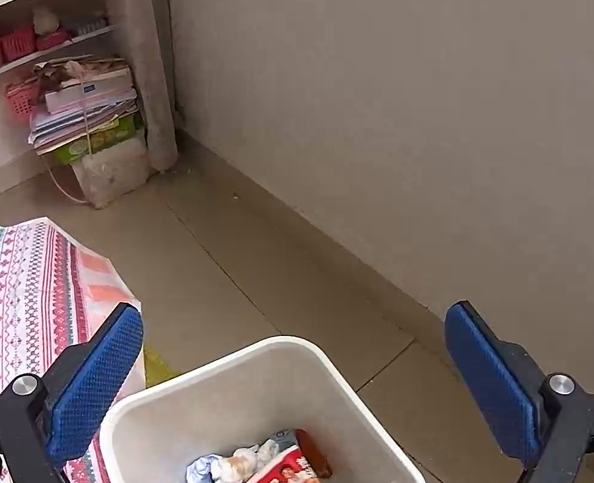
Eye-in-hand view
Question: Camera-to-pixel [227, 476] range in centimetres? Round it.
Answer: About 39 centimeters.

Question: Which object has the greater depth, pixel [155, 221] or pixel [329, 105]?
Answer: Pixel [155, 221].

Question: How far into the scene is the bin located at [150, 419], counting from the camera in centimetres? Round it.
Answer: About 32 centimeters.

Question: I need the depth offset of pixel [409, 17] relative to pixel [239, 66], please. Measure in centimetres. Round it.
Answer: About -33 centimeters.

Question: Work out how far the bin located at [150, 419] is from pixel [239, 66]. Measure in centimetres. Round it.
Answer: About 65 centimeters.

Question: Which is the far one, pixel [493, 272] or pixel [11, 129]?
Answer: Pixel [11, 129].

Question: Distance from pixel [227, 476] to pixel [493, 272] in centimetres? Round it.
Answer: About 42 centimeters.

